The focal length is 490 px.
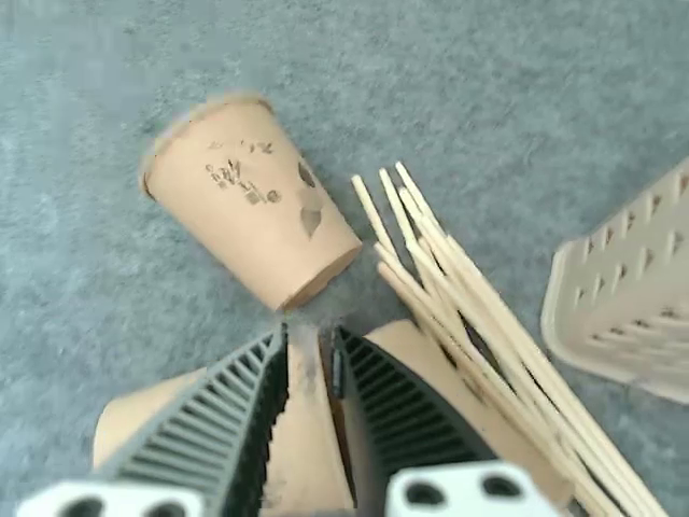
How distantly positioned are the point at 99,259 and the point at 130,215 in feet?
0.088

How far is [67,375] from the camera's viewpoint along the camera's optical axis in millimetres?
235

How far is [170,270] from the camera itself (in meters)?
0.251

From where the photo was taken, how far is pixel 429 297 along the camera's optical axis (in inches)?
9.30

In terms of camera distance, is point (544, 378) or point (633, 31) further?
point (633, 31)

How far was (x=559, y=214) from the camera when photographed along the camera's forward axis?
0.887 ft

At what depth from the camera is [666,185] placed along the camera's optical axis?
18.2 centimetres

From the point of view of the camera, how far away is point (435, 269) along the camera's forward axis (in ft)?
0.784

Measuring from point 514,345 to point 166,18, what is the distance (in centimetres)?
26.9

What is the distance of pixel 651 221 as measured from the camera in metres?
0.184

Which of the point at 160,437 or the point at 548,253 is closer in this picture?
the point at 160,437

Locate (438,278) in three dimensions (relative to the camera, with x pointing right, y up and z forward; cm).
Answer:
(5.0, -1.0, 23.7)

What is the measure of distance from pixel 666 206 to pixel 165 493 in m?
0.186

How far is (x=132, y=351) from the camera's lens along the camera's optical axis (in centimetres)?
24.1

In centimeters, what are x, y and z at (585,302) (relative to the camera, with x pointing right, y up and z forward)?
(11.0, -2.0, 21.7)

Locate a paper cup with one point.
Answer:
[141,409]

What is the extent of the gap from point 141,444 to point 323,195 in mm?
143
